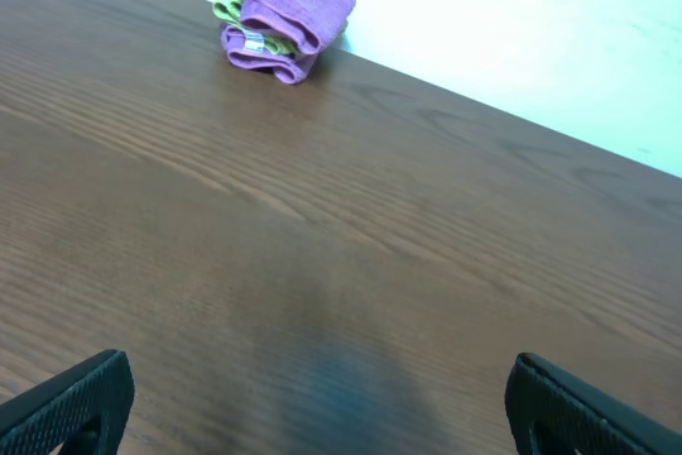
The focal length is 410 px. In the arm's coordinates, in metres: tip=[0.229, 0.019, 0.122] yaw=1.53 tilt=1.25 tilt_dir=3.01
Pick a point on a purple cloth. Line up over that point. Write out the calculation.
Purple cloth: pixel (292, 68)
Where the gripper would land: below the picture
Gap right in the picture ≈ 0.002 m
Gap up in the picture ≈ 0.402 m
Picture right, in the arm's axes = (cos(yaw), sin(yaw)) = (cos(1.53), sin(1.53)) = (0.041, 0.999)
Picture up, in the arm's axes = (-sin(yaw), cos(yaw)) = (-0.999, 0.041)
Move = gap right × picture right + gap up × picture up = 0.002 × (0.041, 0.999) + 0.402 × (-0.999, 0.041) = (-0.402, 0.018) m
New position = tip + move = (0.229, 0.019) + (-0.402, 0.018) = (-0.173, 0.037) m
Length of the move = √((-0.402)² + 0.018²) = 0.402 m
Already lined up (within 0.02 m)? 0.402 ≥ 0.02, so no
